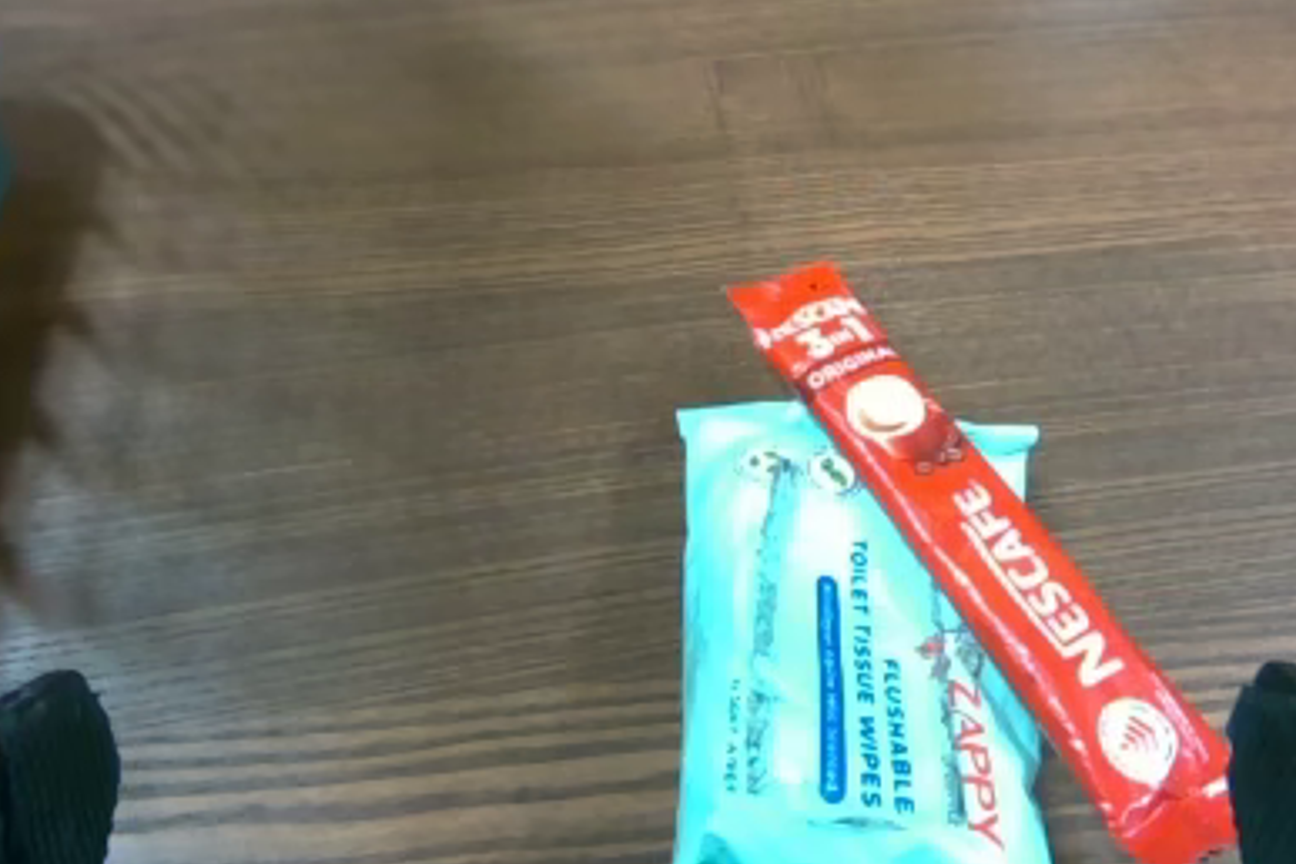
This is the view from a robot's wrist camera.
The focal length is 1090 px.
the red stick packet at (1136,741) span (metres) = 0.151
depth at the mint wipes packet at (862,825) (metres) = 0.188
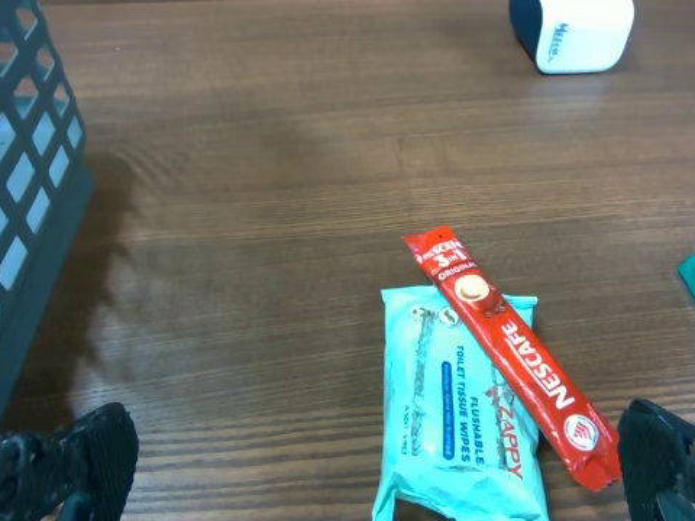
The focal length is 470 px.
depth at the red stick packet at (582,434) (metres) = 0.198
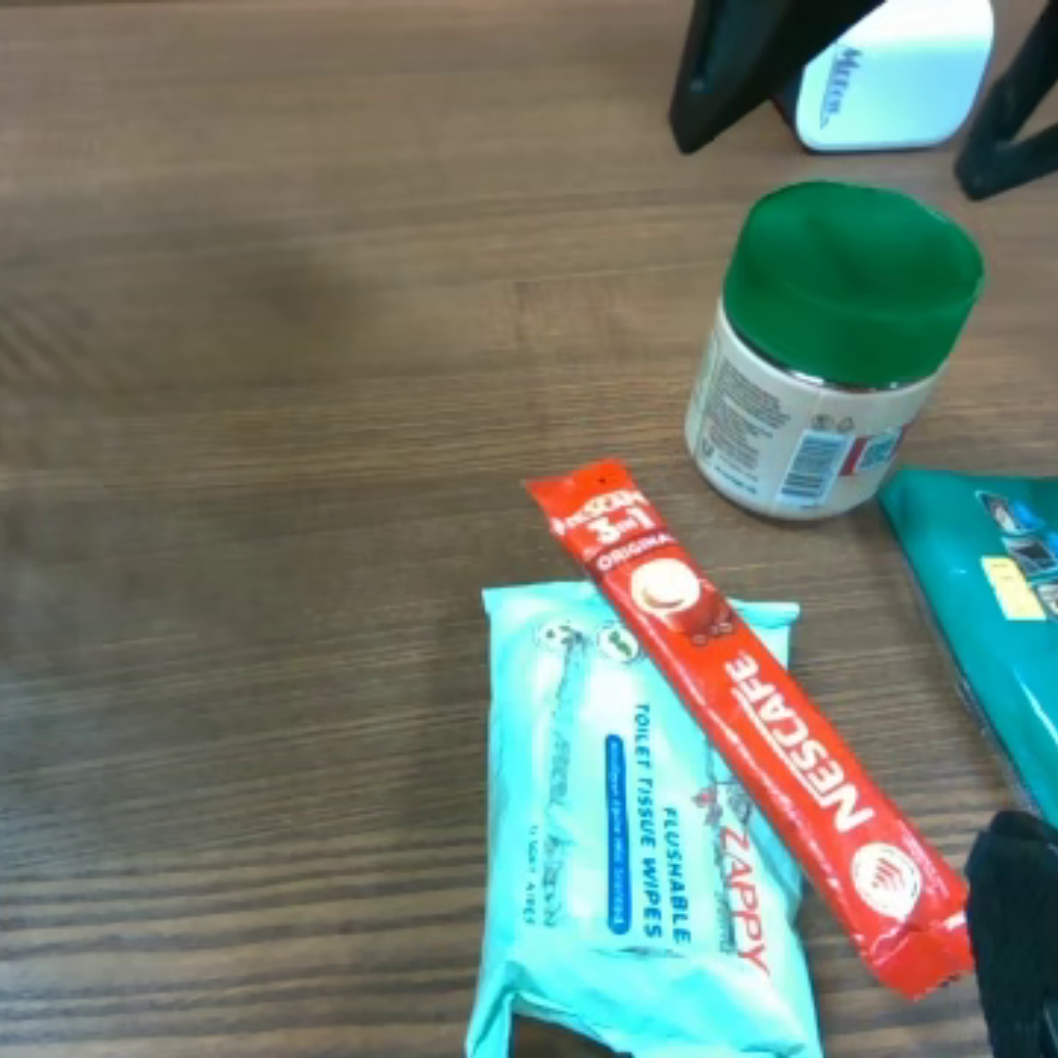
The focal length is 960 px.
depth at the green-lidded jar (metres) = 0.254
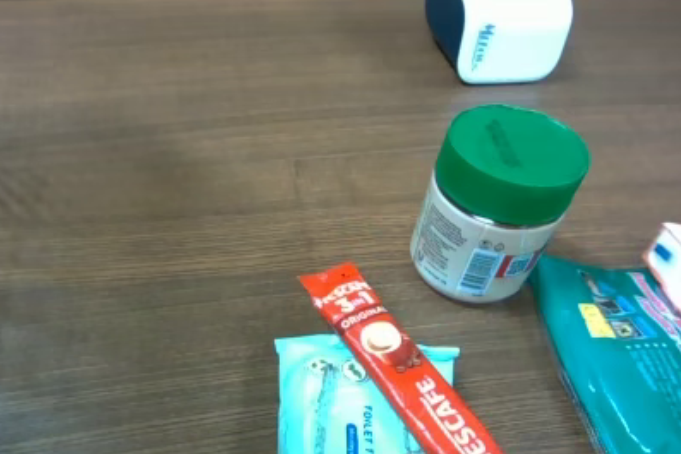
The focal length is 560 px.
depth at the green-lidded jar (metres) = 0.247
